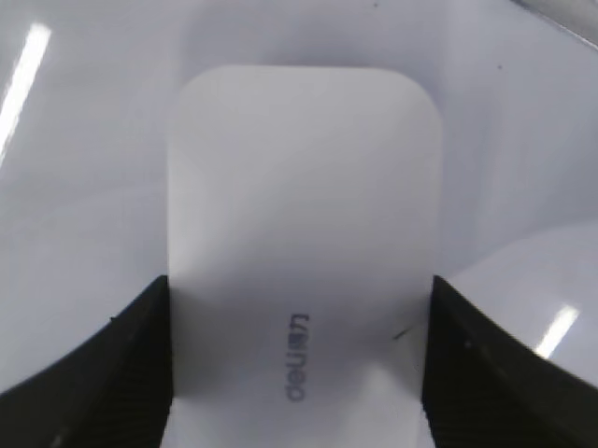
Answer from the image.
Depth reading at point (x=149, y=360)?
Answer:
0.092 m
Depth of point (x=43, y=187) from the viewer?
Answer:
0.135 m
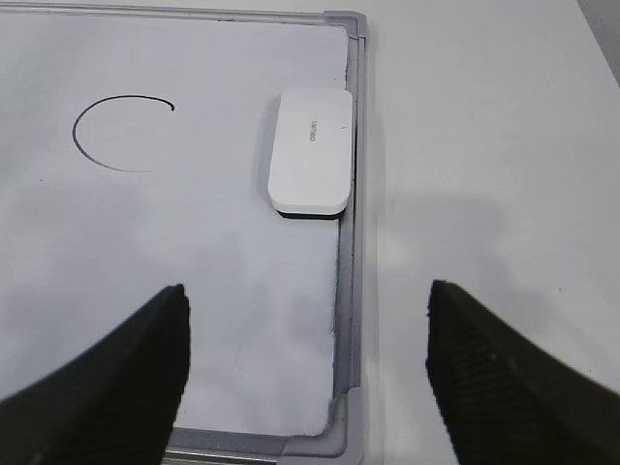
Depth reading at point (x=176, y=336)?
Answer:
0.109 m
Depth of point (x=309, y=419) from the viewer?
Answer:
0.274 m
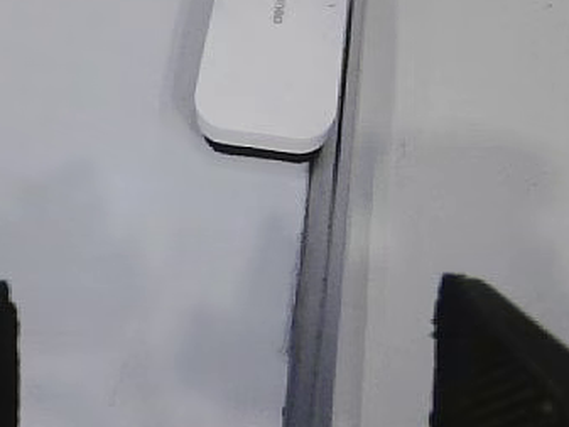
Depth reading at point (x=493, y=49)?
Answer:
0.413 m
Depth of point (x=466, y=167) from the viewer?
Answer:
0.375 m
